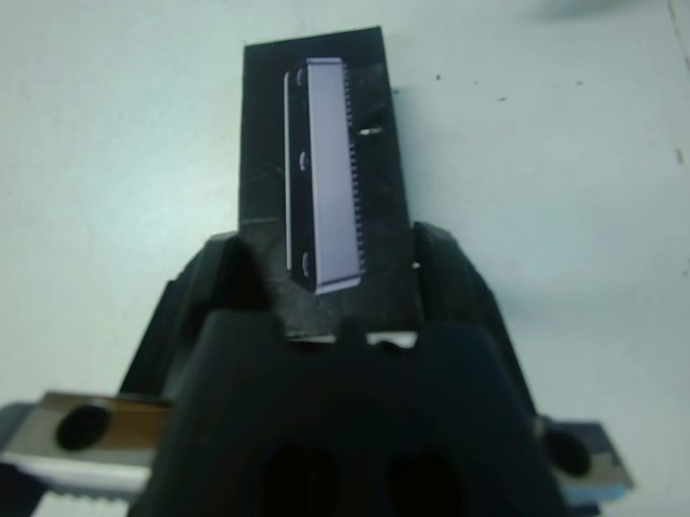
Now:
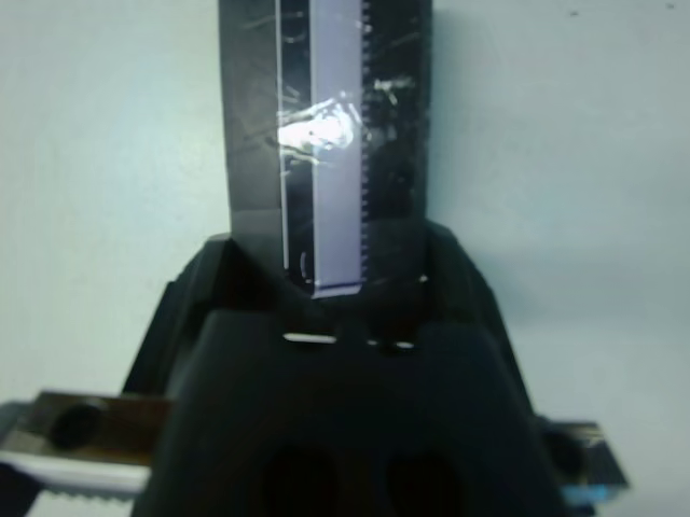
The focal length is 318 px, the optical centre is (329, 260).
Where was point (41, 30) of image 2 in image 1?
[115, 154]
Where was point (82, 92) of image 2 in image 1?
[148, 197]
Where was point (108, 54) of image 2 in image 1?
[168, 170]
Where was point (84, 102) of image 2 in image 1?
[150, 204]
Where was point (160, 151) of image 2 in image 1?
[207, 234]
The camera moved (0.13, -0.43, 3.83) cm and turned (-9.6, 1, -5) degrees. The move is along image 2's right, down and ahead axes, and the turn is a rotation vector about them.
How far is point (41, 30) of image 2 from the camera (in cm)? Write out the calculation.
Same point in image 1: (115, 154)
Lens distortion: too large to triangulate
Depth: about 12.1 cm
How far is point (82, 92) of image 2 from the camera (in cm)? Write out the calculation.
Same point in image 1: (148, 197)
Lens distortion: small
Corrected for the turn = (148, 197) rotated by (9.6, -1, 5) degrees = (140, 121)
Parallax in x = 140 - 82 = 58 px
Pixels from centre = 140 - 329 = -189 px
Depth = (focal length * move right - pixels from centre * move ahead) / parallax = (318 * 0.13 - (-189) * 3.83) / 58 = (41.34 - (-723.87)) / 58 = 765.21 / 58 = 13.2 cm
